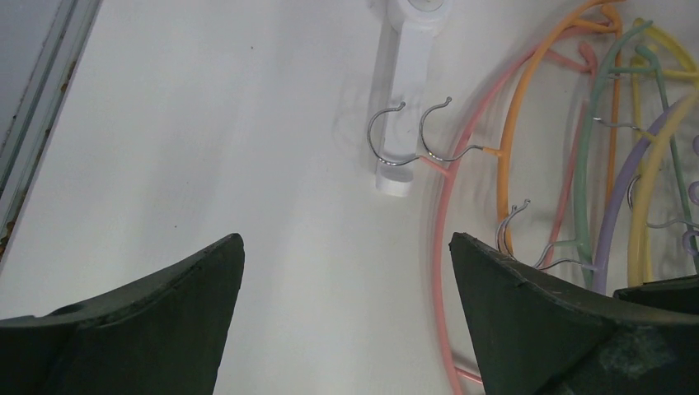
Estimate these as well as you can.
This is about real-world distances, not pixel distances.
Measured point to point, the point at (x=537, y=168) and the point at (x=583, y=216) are 6 centimeters apart.
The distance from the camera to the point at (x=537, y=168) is 33 centimeters.
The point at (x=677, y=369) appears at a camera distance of 5 centimeters.
